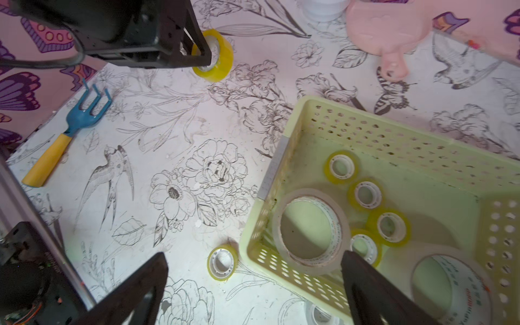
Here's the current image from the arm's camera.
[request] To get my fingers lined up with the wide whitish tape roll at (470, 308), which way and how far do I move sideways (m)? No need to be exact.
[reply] 0.25 m to the right to line up with the wide whitish tape roll at (470, 308).
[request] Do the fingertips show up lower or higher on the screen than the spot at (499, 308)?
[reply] The fingertips are higher in the shot.
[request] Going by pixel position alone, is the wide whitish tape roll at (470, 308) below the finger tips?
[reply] Yes.
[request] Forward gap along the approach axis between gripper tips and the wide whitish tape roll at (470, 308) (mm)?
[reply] 56 mm ahead.
